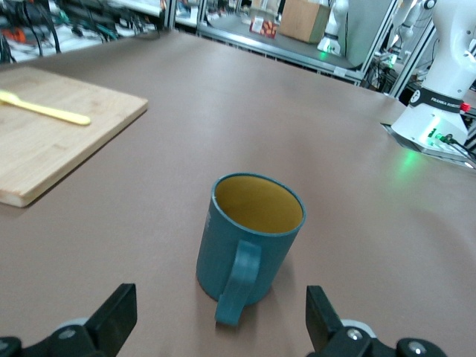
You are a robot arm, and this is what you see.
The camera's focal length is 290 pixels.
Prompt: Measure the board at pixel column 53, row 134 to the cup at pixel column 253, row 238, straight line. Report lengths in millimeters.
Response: Around 328 millimeters.

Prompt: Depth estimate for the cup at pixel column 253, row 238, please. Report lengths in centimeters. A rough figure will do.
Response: Around 21 centimeters.

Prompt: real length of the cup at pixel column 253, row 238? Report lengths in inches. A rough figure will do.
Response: Around 5 inches.

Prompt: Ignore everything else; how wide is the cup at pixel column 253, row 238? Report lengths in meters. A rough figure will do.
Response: Around 0.07 meters.

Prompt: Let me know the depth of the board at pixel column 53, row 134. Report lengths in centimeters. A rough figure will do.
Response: Around 38 centimeters.

